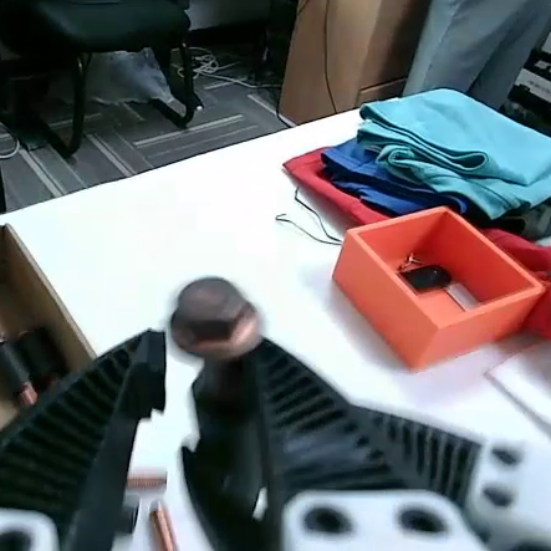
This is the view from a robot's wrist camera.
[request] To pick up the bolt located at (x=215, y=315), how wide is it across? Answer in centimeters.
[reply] About 2.0 centimeters, judging by the image.
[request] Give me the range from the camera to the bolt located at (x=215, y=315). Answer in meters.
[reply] Somewhere near 0.120 meters.
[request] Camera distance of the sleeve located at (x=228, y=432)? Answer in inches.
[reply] 5.4 inches from the camera.
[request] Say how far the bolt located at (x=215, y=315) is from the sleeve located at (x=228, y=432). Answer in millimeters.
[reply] approx 35 millimeters
